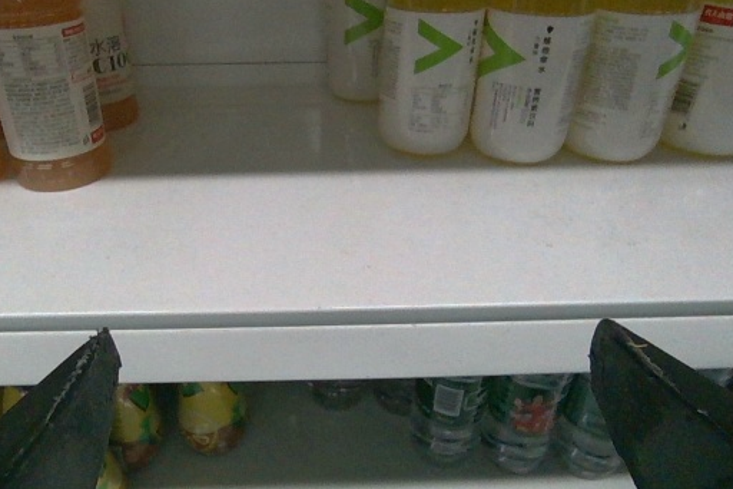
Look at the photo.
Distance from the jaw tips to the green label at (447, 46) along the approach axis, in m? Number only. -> 0.302
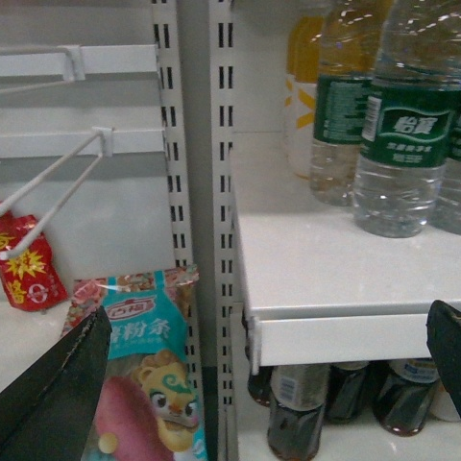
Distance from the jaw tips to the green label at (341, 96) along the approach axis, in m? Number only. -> 0.265
